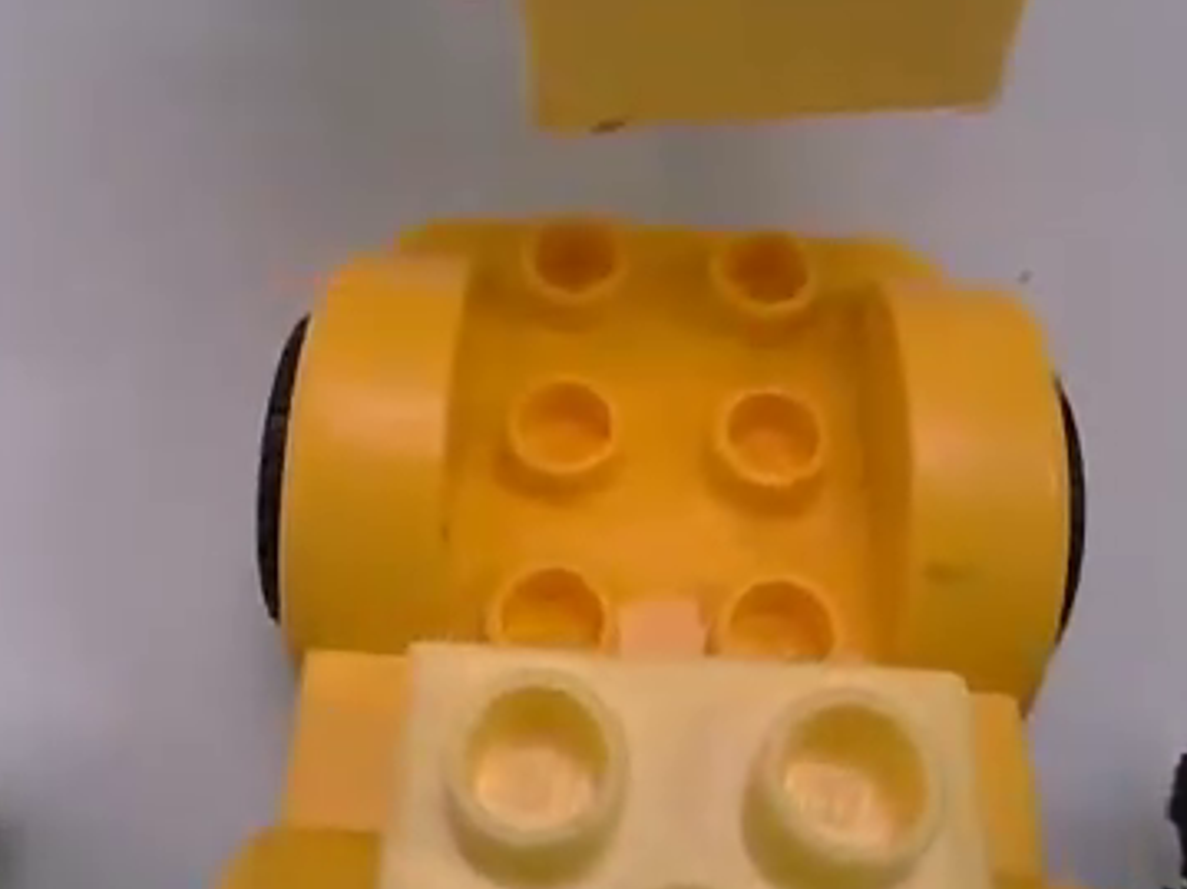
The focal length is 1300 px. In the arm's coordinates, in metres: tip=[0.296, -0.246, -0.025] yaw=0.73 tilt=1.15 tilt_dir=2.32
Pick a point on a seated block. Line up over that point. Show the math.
Seated block: at (689, 860)
Going straight down, the gripper lands at: (567, 771)
Offset right in the picture ≈ 0.007 m
Offset up in the picture ≈ -0.013 m
Picture right, in the arm's axes = (cos(yaw), sin(yaw)) = (cos(0.73), sin(0.73)) = (0.745, 0.667)
Picture up, in the arm's axes = (-sin(yaw), cos(yaw)) = (-0.667, 0.745)
Move = offset right × picture right + offset up × picture up = 0.007 × (0.745, 0.667) + (-0.013) × (-0.667, 0.745) = (0.014, -0.005) m
Goal = tip + move = (0.296, -0.246) + (0.014, -0.005) = (0.310, -0.251) m
Length of the move = √(0.014² + (-0.005)²) = 0.015 m
Lined up already (within 0.02 m)? 0.015 < 0.02, so yes
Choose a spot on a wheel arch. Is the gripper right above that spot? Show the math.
Wheel arch: at (375, 457)
Going straight down, the gripper lands at: (567, 771)
Offset right in the picture ≈ -0.013 m
Offset up in the picture ≈ 0.016 m
Picture right, in the arm's axes = (cos(yaw), sin(yaw)) = (cos(0.73), sin(0.73)) = (0.745, 0.667)
Picture up, in the arm's axes = (-sin(yaw), cos(yaw)) = (-0.667, 0.745)
Move = offset right × picture right + offset up × picture up = -0.013 × (0.745, 0.667) + 0.016 × (-0.667, 0.745) = (-0.020, 0.003) m
Goal = tip + move = (0.296, -0.246) + (-0.020, 0.003) = (0.276, -0.243) m
Length of the move = √((-0.020)² + 0.003²) = 0.02022 m
Lined up (within 0.02 m)? 0.02022 ≥ 0.02, so no
